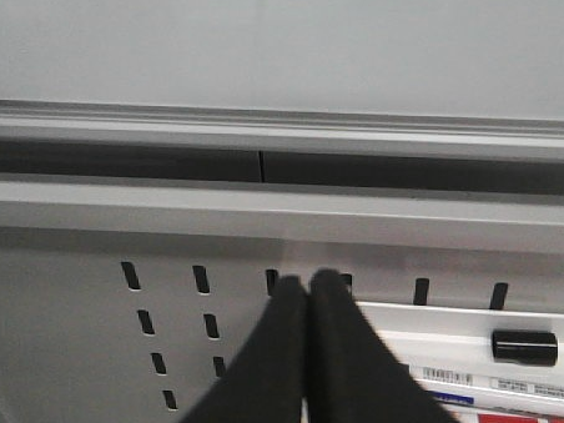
camera-nearest of the white slotted panel and the loose black cap = loose black cap
required jaw opening for the loose black cap (inches) = 0.7
the loose black cap major axis length (inches) = 1.3
